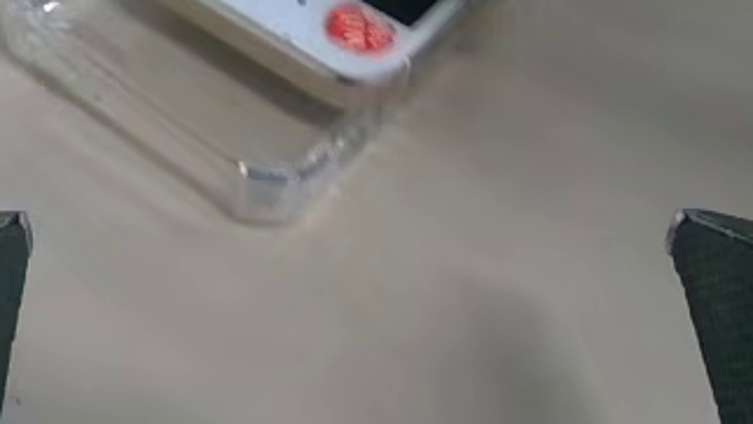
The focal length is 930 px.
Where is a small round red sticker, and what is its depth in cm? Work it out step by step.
Location: (354, 29)
Opposite edges: (329, 13), (384, 49)
Size in the image = √((384 − 329)² + (49 − 13)²) = 66 px
Real size ≈ 1.1 cm
Depth = focal length × real size ÷ size in the image = 930 × 1.1 ÷ 66 = 15.5 cm
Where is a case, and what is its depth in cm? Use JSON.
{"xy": [256, 141], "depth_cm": 14.8}
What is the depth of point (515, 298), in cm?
13.5
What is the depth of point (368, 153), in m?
0.15
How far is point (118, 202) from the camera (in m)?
0.14
